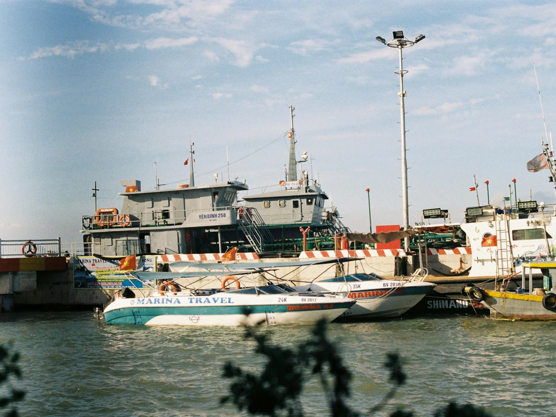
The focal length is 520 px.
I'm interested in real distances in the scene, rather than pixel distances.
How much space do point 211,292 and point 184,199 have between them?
858 centimetres

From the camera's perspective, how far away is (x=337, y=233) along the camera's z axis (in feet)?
92.3

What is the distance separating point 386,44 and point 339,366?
2477 cm

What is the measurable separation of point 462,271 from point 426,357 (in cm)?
1126

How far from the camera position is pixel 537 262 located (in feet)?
65.1

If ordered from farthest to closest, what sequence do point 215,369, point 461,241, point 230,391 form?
point 461,241 > point 215,369 > point 230,391

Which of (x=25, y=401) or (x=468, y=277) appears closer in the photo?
(x=25, y=401)

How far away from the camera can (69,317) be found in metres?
24.5

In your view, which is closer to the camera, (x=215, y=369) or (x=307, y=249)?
(x=215, y=369)

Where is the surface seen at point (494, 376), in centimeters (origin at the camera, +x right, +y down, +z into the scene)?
(516, 401, 1251)

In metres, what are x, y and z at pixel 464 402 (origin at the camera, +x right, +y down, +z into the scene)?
(3.83, 3.98, 10.76)

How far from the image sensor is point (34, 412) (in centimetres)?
1074

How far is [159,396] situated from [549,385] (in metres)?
8.68

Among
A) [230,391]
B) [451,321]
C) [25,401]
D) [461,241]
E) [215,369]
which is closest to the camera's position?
[230,391]

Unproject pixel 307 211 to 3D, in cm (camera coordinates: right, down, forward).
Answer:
(173, 20, 3075)

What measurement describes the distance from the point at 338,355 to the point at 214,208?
81.2 feet

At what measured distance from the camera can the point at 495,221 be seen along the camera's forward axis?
22.5m

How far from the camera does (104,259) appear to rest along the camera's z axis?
2772 cm

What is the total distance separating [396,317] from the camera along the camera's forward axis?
21353mm

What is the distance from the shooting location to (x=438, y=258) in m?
25.0

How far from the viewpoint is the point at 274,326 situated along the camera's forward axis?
19.8 meters

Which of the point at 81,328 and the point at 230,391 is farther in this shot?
the point at 81,328

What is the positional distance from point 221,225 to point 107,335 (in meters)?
9.92
